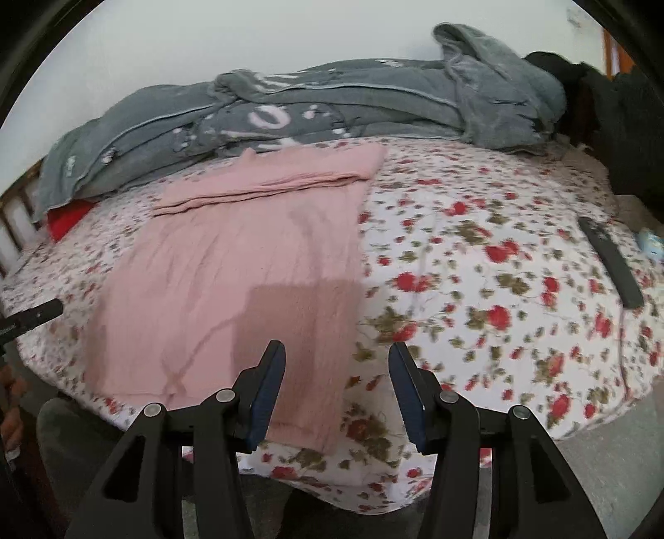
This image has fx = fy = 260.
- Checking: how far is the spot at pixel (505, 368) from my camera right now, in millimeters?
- It's about 157 millimeters away.
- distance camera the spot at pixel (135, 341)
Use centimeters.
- Maybe 18.5 centimeters.
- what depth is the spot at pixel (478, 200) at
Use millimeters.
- Depth: 264 millimeters.
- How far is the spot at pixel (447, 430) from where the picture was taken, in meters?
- About 0.062 meters from the camera.
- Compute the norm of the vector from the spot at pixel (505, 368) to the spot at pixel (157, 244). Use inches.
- Estimated: 15.8 inches.
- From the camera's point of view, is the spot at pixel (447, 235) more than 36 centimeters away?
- No.
